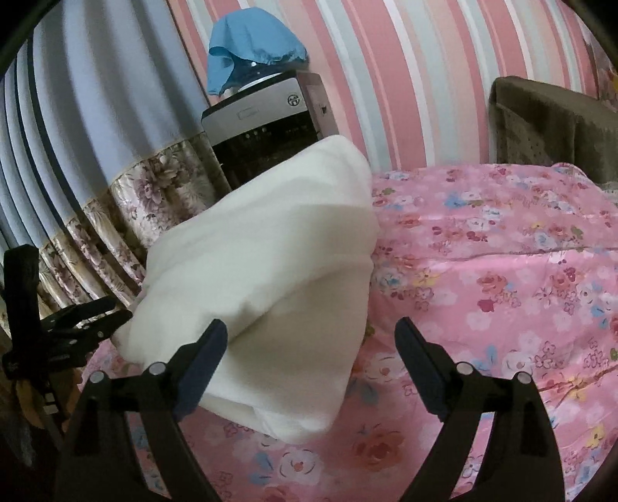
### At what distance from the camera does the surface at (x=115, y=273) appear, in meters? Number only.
0.477

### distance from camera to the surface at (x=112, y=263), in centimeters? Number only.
47.7

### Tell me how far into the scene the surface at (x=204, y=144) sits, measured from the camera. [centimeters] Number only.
86.3

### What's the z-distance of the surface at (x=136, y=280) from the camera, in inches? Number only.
20.9

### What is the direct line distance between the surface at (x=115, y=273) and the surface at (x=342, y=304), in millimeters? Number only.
623

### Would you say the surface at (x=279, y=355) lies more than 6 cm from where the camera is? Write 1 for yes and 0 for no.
1

